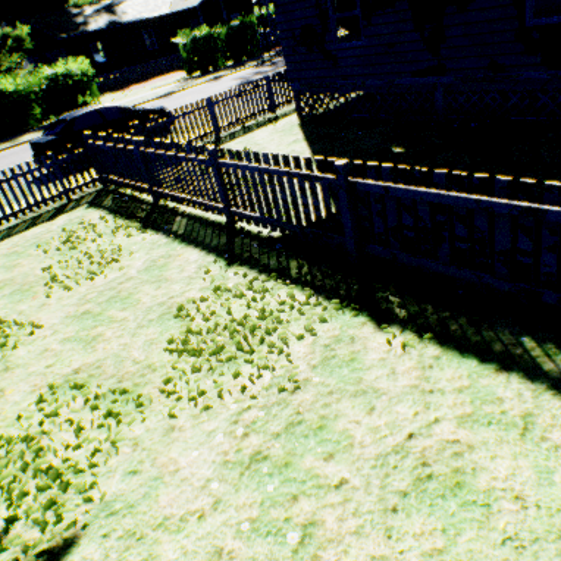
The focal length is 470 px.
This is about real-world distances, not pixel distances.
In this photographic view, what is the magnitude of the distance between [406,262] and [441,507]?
3.05 meters

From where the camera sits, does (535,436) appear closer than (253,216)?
Yes

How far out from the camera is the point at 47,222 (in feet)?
36.1

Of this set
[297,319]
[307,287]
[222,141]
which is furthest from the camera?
[222,141]

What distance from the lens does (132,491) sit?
14.0ft

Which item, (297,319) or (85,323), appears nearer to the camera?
(297,319)

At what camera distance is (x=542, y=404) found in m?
4.16

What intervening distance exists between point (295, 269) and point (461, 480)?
3679mm

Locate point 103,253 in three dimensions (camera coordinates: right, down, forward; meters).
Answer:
(-3.34, -0.55, 8.78)

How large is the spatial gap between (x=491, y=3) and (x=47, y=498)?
1102cm

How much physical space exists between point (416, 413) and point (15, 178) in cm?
1089

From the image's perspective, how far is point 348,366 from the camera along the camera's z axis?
5006 mm

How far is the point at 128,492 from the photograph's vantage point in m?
4.28

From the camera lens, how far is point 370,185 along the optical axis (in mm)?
5730

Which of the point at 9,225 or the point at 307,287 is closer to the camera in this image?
the point at 307,287

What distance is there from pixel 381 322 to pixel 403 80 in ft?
27.1

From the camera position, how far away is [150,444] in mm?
4678

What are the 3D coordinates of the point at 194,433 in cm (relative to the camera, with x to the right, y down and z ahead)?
(-83, 145, 467)

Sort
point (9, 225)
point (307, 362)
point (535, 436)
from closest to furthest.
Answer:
1. point (535, 436)
2. point (307, 362)
3. point (9, 225)

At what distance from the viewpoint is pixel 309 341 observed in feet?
17.9

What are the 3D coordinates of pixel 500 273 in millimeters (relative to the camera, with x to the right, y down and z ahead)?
(2366, -98, 5137)

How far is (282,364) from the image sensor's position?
5.15 m

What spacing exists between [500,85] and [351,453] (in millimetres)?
9202
